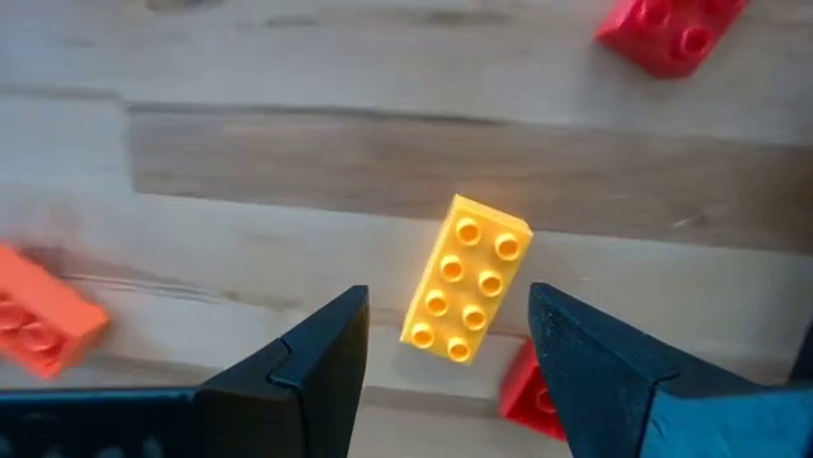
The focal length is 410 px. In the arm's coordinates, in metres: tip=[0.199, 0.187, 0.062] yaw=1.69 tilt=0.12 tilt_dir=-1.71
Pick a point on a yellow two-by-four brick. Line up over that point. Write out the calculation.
Yellow two-by-four brick: pixel (484, 239)
Spot straight below the gripper: (457, 235)
Error right in the picture ≈ 0.011 m
Error up in the picture ≈ -0.001 m
Picture right, in the arm's axes = (cos(yaw), sin(yaw)) = (cos(1.69), sin(1.69)) = (-0.119, 0.993)
Picture up, in the arm's axes = (-sin(yaw), cos(yaw)) = (-0.993, -0.119)
Move = error right × picture right + error up × picture up = 0.011 × (-0.119, 0.993) + (-0.001) × (-0.993, -0.119) = (0.000, 0.011) m
Goal = tip + move = (0.199, 0.187) + (0.000, 0.011) = (0.199, 0.198) m
Length of the move = √(0.000² + 0.011²) = 0.011 m
Lined up before the move (within 0.02 m)? 0.011 < 0.02, so yes
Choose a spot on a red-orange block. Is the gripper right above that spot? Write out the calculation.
Red-orange block: pixel (52, 323)
Spot straight below the gripper: (457, 235)
Error right in the picture ≈ -0.177 m
Error up in the picture ≈ -0.044 m
Picture right, in the arm's axes = (cos(yaw), sin(yaw)) = (cos(1.69), sin(1.69)) = (-0.119, 0.993)
Picture up, in the arm's axes = (-sin(yaw), cos(yaw)) = (-0.993, -0.119)
Move = error right × picture right + error up × picture up = -0.177 × (-0.119, 0.993) + (-0.044) × (-0.993, -0.119) = (0.065, -0.171) m
Goal = tip + move = (0.199, 0.187) + (0.065, -0.171) = (0.264, 0.016) m
Length of the move = √(0.065² + (-0.171)²) = 0.183 m
Lined up (within 0.02 m)? 0.183 ≥ 0.02, so no
